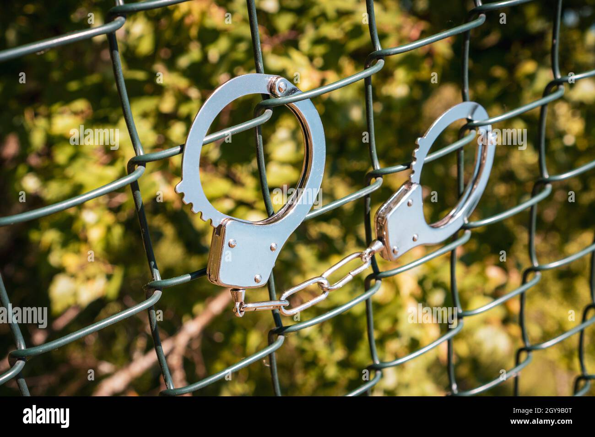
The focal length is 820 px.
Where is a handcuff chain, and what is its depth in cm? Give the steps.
Position in the image: (309, 282)
Endpoints: (236, 314), (382, 247)
Size in pixels = √((382 - 236)² + (314 - 247)²) = 161 px
Real size ≈ 6.6 cm
Depth = focal length × real size / size in pixels = 820 × 6.6 / 161 = 33.6 cm
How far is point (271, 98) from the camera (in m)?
0.32
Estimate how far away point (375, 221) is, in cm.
36.1
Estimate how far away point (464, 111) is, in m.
0.38
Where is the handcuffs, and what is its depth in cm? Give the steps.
Position in the image: (268, 235)
Endpoints: (194, 211), (487, 180)
Size in pixels = √((487 - 194)² + (211 - 180)²) = 295 px
Real size ≈ 11.9 cm
Depth = focal length × real size / size in pixels = 820 × 11.9 / 295 = 33.1 cm
